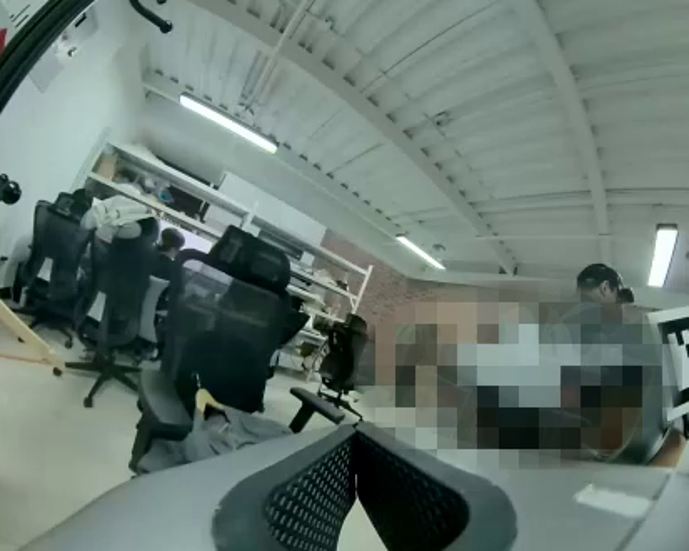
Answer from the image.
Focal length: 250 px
Question: depth from camera for the spot at pixel column 447, row 154
(a) 1.22 m (b) 0.38 m (c) 2.20 m (d) 0.68 m
Answer: c

Question: Along the viewing direction, how far away is the spot at pixel column 387, row 216?
(a) 3.94 m (b) 2.20 m (c) 1.23 m
Answer: a

Question: In this picture, how far from the camera is the spot at pixel column 319, row 84?
(a) 1.03 m (b) 0.61 m (c) 1.75 m
Answer: c

Question: Estimate the camera's range to the spot at pixel column 181, row 386.
(a) 0.47 m (b) 0.33 m (c) 0.95 m (d) 0.67 m
Answer: d

Question: What's the camera's distance to the spot at pixel column 164, row 84?
(a) 1.17 m (b) 2.21 m
Answer: b

